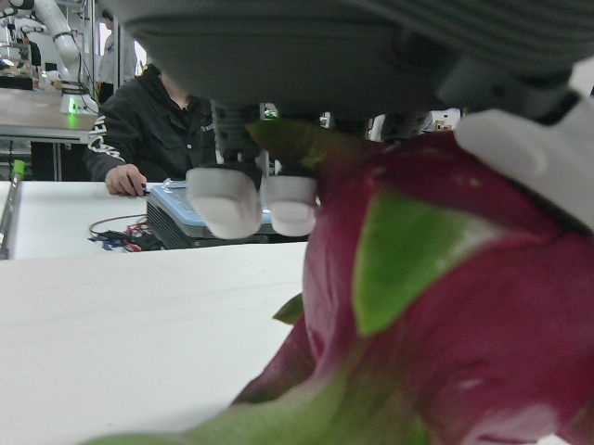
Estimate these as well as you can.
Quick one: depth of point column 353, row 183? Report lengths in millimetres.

95 millimetres.

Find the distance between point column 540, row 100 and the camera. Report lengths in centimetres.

7.2 centimetres.

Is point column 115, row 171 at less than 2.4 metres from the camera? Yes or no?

Yes.

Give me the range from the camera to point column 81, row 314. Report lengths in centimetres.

35.3 centimetres.

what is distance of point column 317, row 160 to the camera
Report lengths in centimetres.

11.7 centimetres.

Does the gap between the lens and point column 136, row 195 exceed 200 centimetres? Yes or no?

No.

